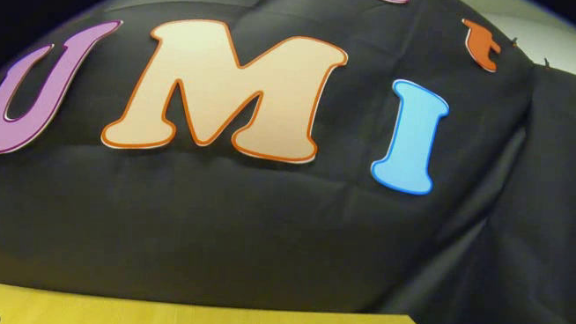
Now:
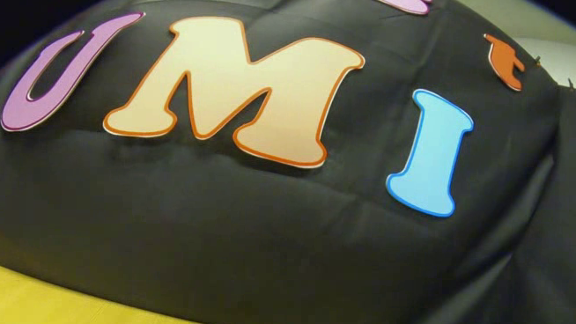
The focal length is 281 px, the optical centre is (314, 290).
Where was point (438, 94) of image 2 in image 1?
[416, 83]
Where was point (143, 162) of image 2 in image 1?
[146, 172]
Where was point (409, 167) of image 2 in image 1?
[391, 153]
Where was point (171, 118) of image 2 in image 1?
[170, 128]
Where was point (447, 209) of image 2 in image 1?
[426, 187]
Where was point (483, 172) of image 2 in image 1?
[458, 150]
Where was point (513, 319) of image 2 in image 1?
[490, 280]
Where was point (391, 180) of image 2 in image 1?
[375, 166]
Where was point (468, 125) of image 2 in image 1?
[445, 110]
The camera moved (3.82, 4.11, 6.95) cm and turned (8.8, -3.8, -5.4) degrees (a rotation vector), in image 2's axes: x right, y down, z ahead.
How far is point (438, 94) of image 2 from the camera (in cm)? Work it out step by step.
Same point in image 1: (416, 83)
Lens distortion: too large to triangulate
Depth by eye ≈ 39.7 cm
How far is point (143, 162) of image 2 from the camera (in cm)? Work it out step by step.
Same point in image 1: (146, 172)
Lens distortion: too large to triangulate
Depth by eye ≈ 33.1 cm
